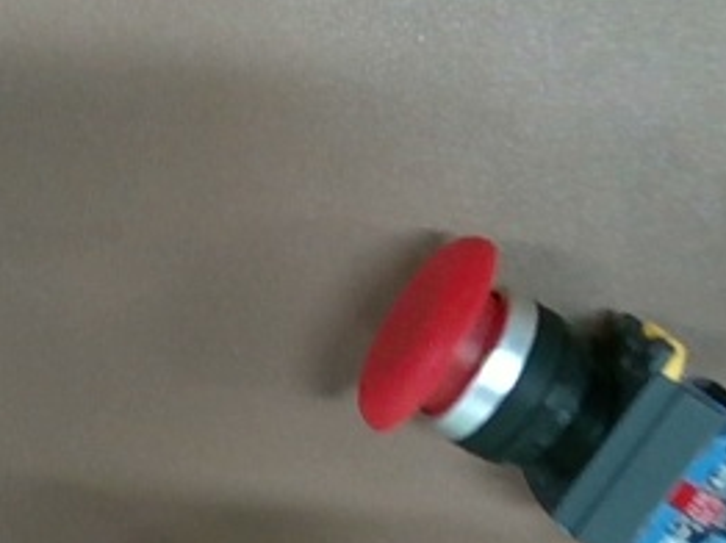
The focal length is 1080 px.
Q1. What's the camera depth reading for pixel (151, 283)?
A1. Roughly 20.6 cm from the viewpoint.

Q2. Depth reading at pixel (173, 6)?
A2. That's 19.8 cm.

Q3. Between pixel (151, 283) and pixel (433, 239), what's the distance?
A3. Approximately 5.5 cm.

